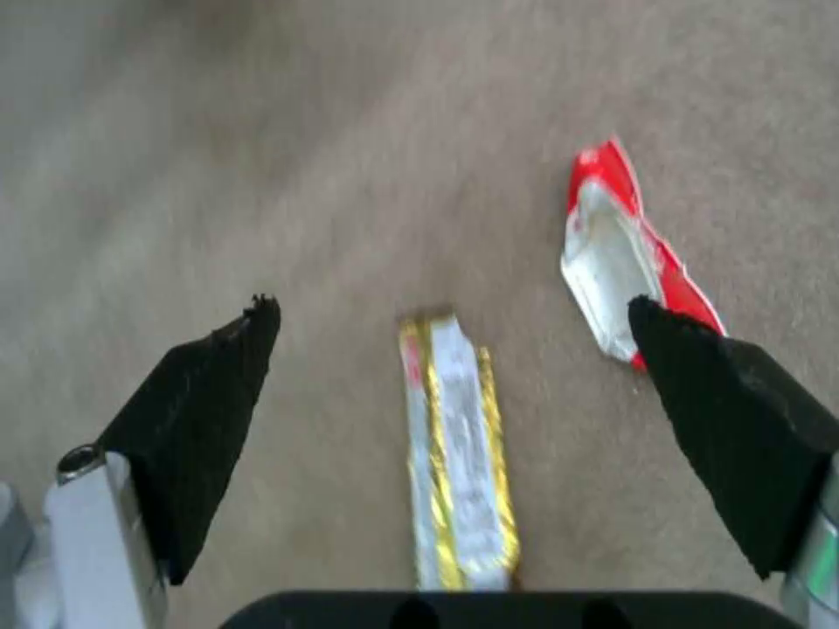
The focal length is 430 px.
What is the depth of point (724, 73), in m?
0.41
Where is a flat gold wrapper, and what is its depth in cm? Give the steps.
Pixel: (459, 453)
Endpoints: (408, 455), (503, 448)
Size in the image = sqrt((503 - 408)^2 + (455 - 448)^2) = 95 px
Actual size: about 7.5 cm
Distance from the camera = focal length * actual size / size in the image = 430 * 7.5 / 95 = 33.9 cm
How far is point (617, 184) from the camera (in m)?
0.35
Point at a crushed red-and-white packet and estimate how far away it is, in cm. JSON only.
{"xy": [626, 254], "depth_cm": 32.3}
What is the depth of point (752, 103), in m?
0.40
